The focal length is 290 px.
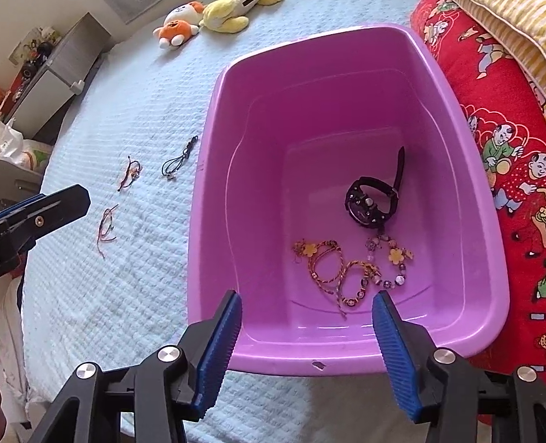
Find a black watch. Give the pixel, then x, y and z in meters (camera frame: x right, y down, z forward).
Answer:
[369,199], at (0.118, -0.027, 0.345)

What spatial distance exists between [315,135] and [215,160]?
8.52 inches

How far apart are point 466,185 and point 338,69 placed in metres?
0.235

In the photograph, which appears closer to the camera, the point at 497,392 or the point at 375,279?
the point at 497,392

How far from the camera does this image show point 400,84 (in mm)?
330

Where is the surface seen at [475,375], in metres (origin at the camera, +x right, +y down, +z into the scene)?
(0.056, 0.044, 0.059)

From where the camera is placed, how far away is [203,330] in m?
0.095

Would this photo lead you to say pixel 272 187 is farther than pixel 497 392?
Yes

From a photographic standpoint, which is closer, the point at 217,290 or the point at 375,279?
the point at 217,290

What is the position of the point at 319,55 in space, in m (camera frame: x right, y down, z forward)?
(0.054, -0.212, 0.325)

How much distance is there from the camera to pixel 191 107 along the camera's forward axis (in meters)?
0.634

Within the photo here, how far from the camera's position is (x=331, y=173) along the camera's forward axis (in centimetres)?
43.8

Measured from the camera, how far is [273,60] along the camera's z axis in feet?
1.109

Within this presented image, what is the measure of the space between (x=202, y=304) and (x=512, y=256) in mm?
255

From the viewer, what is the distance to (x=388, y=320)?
0.096 metres

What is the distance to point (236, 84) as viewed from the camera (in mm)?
348

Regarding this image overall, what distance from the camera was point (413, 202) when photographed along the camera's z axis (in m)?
0.371

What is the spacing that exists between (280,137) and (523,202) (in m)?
0.367
